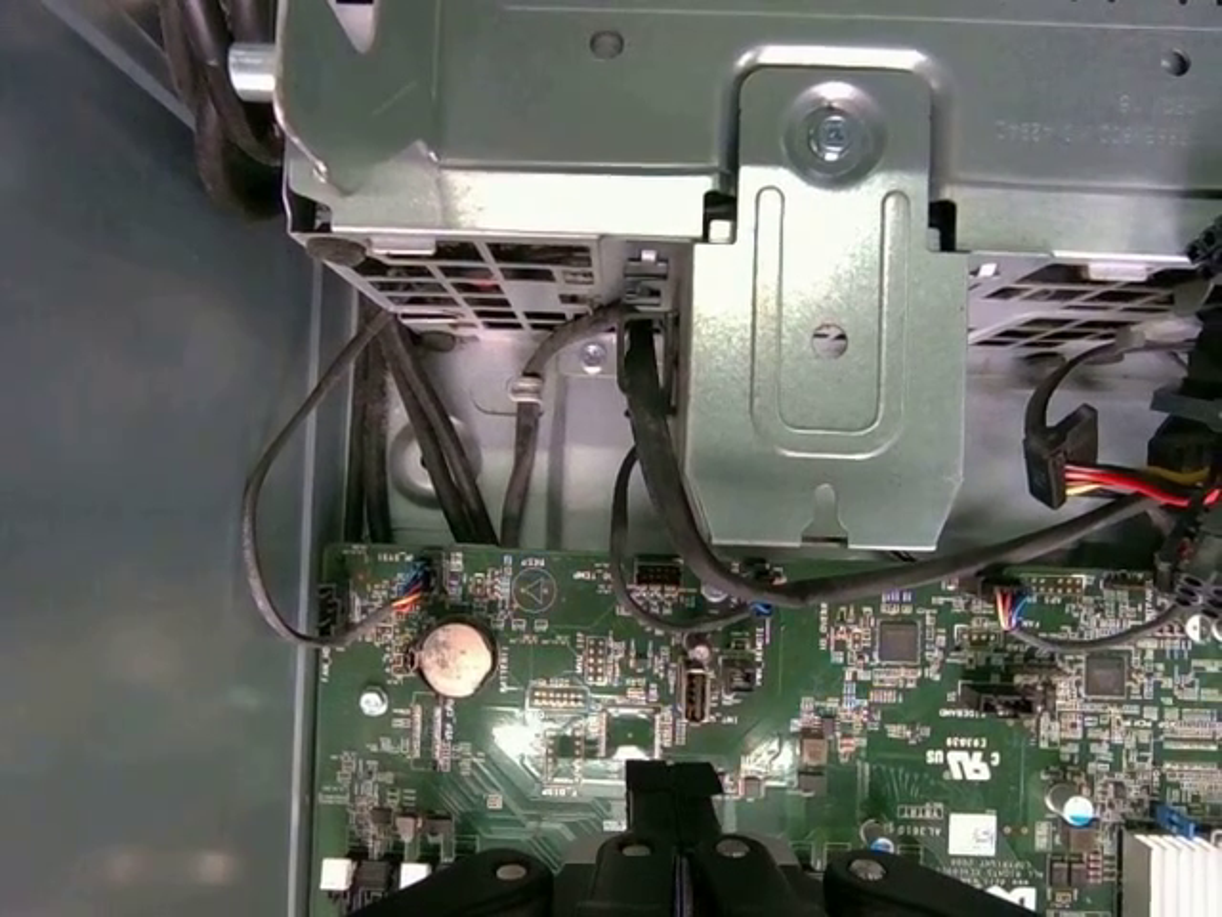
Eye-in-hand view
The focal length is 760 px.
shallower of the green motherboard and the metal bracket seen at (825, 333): the metal bracket
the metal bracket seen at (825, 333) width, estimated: 4.7 centimeters
